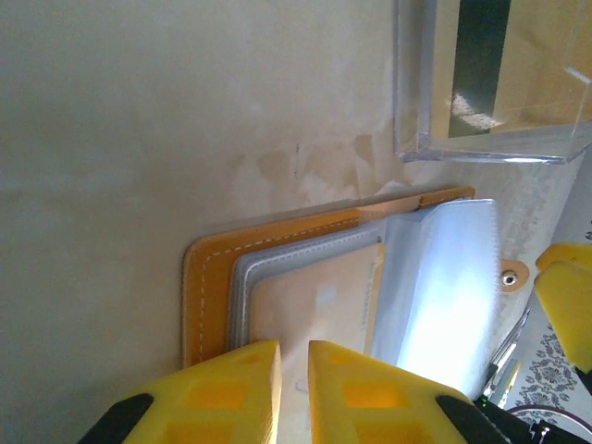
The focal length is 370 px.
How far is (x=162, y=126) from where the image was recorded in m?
0.063

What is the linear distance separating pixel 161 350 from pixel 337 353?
38 millimetres

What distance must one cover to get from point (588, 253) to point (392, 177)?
0.108m

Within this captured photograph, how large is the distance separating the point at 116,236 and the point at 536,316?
2.585 feet

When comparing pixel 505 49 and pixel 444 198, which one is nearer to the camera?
pixel 505 49

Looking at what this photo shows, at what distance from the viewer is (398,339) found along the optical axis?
0.150 m

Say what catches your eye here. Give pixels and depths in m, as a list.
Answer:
- tan card [314, 305]: 0.101 m

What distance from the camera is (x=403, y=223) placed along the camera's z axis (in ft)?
0.424

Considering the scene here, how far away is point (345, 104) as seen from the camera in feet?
0.317

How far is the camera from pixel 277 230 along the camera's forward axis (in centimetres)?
9.1

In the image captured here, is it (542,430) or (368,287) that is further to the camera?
(542,430)

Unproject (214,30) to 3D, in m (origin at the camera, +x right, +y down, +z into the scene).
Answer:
(-0.013, -0.034, 0.064)

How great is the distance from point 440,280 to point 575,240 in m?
0.612

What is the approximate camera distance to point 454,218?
0.494 feet

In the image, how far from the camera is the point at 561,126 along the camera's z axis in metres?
0.110

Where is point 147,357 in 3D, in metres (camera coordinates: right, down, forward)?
(-0.030, 0.028, 0.076)

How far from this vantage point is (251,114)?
0.075 m

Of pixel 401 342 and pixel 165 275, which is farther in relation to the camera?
pixel 401 342
